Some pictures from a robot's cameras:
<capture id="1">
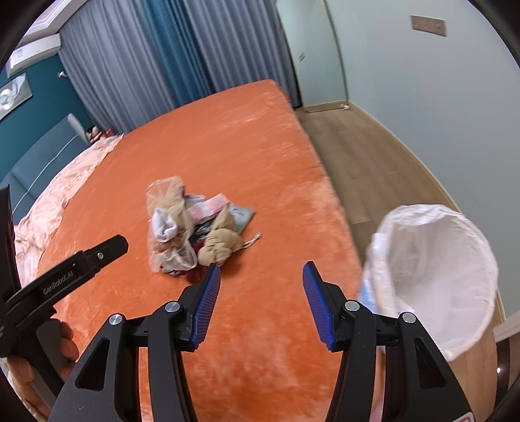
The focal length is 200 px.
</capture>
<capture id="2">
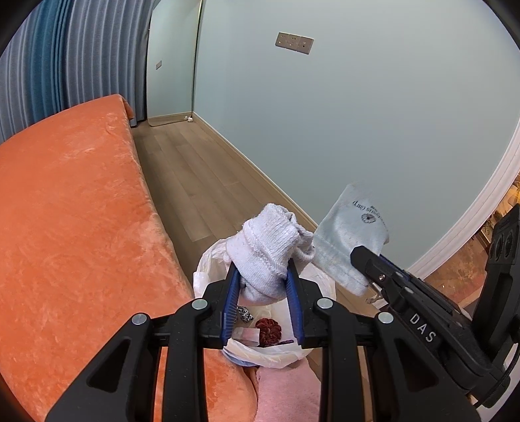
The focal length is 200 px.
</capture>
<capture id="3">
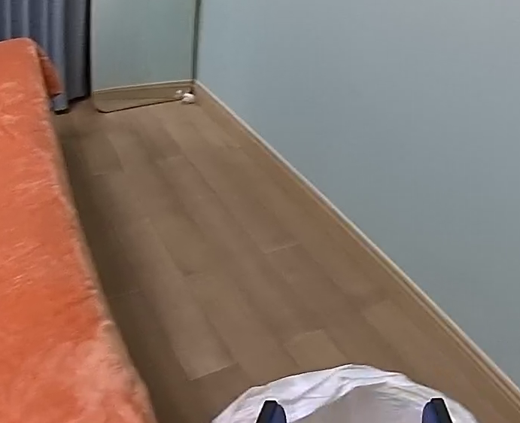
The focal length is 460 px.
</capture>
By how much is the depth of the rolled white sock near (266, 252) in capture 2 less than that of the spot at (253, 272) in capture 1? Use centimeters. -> 20.8 cm.
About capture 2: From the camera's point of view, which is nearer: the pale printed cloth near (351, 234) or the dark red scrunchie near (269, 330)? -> The pale printed cloth.
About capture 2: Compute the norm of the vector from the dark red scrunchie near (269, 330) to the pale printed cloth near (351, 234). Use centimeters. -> 38.4 cm.
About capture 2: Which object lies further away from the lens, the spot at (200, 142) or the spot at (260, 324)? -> The spot at (200, 142).
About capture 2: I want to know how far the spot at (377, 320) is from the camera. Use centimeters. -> 6.1 cm.
